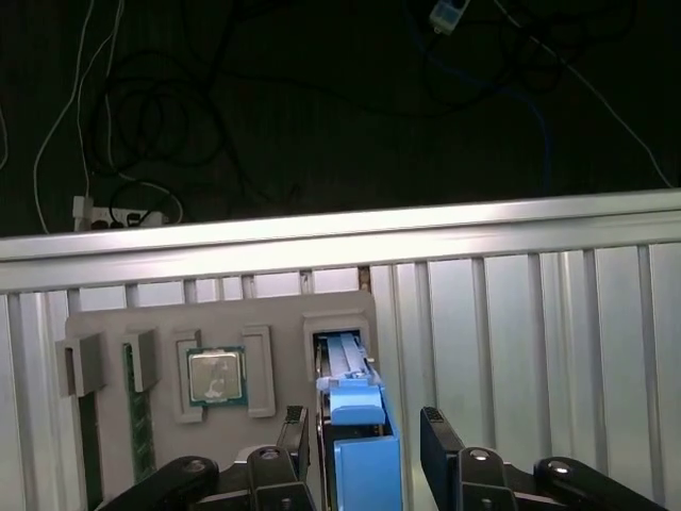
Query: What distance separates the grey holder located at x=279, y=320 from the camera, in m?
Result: 0.281
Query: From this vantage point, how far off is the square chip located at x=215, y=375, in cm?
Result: 26.8
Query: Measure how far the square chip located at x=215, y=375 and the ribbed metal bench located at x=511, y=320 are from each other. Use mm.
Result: 203
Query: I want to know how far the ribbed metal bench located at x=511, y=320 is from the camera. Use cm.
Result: 29.3
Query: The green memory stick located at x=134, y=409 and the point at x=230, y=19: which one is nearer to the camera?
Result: green memory stick located at x=134, y=409
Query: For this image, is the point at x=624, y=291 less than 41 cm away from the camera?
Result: yep
